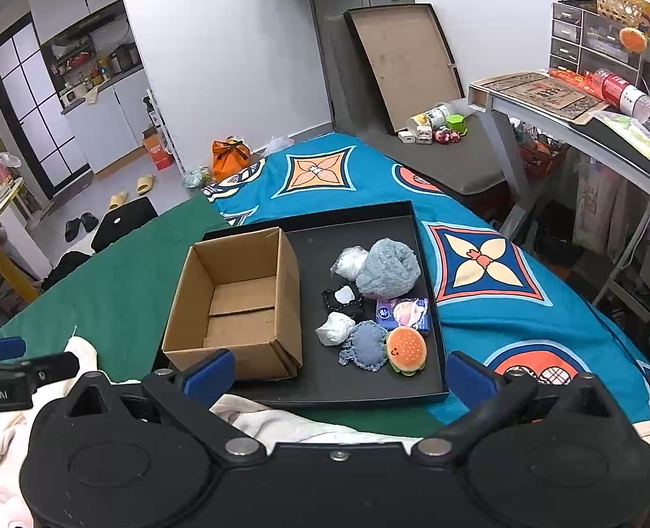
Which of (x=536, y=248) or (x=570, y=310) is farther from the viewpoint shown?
(x=536, y=248)

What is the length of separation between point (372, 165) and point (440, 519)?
2.427 feet

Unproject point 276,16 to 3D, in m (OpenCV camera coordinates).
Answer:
(-0.269, -1.285, 1.324)

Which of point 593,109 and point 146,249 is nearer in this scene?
point 593,109

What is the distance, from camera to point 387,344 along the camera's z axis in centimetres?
38.9

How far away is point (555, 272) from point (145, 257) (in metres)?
1.050

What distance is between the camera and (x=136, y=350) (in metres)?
0.497

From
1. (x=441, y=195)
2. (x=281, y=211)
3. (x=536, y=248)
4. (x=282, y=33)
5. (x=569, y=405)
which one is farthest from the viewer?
(x=282, y=33)

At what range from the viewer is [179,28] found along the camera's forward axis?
1.150m

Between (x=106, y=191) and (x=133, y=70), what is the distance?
1.013 metres

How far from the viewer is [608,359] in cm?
31.1

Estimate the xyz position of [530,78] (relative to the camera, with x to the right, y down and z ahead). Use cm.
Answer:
(38.7, -36.1, 45.9)

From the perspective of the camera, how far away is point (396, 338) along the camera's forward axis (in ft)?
1.274

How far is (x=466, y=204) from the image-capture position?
64.6cm

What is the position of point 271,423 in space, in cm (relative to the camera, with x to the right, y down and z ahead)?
(-6.6, 19.0, 35.4)

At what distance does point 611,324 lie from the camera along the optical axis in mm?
342

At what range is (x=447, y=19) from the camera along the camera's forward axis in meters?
0.802

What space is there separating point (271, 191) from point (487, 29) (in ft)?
2.658

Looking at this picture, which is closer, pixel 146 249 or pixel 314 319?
pixel 314 319

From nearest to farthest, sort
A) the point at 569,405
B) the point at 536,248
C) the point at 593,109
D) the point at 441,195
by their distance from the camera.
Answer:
1. the point at 569,405
2. the point at 593,109
3. the point at 441,195
4. the point at 536,248

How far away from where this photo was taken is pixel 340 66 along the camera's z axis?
0.808 m

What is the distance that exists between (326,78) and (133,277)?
1.580 meters

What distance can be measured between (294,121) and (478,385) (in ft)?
6.251
